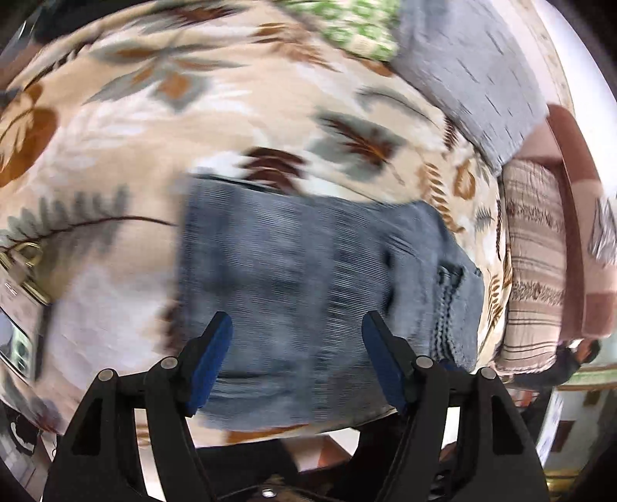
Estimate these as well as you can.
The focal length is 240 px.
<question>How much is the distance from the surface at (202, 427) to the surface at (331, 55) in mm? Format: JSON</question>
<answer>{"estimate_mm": 500}</answer>
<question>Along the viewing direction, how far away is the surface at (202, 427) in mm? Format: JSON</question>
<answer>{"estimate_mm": 154}</answer>
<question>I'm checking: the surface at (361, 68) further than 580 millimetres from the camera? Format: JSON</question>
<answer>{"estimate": false}</answer>
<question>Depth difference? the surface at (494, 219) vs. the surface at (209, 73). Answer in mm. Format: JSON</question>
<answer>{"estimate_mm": 329}</answer>
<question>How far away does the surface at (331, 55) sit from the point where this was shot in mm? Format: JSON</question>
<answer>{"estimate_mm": 280}</answer>
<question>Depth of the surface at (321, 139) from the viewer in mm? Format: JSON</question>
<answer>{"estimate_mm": 242}</answer>
